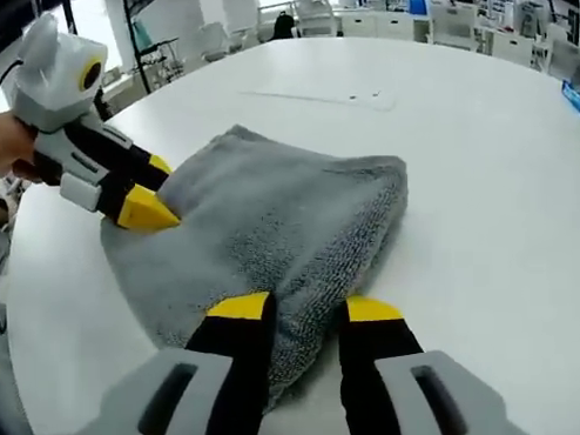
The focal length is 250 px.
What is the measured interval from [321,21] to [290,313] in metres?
2.944

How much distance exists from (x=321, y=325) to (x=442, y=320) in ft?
0.242

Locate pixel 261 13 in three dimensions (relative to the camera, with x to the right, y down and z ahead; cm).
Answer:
(-37.5, -241.4, 222.3)

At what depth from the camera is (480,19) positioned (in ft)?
3.968

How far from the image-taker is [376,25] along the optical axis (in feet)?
5.934

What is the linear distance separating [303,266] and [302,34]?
9.836ft

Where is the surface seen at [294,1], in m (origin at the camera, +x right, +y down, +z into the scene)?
(0.025, -2.421, 2.030)

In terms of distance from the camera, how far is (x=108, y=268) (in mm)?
182

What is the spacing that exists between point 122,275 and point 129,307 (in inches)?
1.12

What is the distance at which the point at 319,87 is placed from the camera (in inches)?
14.43

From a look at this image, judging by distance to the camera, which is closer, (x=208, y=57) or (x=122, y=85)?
(x=122, y=85)

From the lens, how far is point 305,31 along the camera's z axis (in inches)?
87.45

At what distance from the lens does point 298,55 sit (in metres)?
0.584

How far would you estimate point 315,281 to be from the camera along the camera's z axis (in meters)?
0.110

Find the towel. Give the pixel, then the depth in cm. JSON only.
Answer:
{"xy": [274, 216], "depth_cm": 14.5}

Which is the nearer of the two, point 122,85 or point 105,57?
point 105,57

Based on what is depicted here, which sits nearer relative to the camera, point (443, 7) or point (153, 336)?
point (153, 336)

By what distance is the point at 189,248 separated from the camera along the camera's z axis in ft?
0.496
